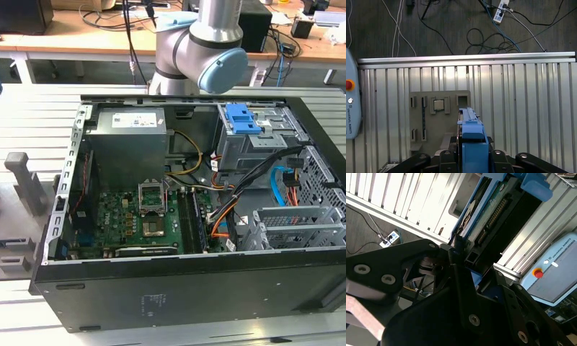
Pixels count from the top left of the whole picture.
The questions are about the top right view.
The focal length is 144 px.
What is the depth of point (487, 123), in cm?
49.2
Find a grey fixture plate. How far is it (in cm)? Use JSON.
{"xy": [440, 118], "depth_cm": 48.1}
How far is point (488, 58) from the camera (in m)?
0.499
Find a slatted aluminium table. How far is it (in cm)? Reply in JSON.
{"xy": [526, 108], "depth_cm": 49.6}
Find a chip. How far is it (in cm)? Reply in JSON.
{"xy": [439, 105], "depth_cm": 47.5}
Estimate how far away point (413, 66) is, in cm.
49.4
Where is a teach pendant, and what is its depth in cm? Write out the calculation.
Position in the image: (351, 108)
Endpoints: (353, 59), (353, 138)
Size in pixels = 138 - 59 = 79 px
Physical size ≈ 25.5 cm
Distance = focal length · physical size / size in pixels = 144 · 25.5 / 79 = 46.5 cm
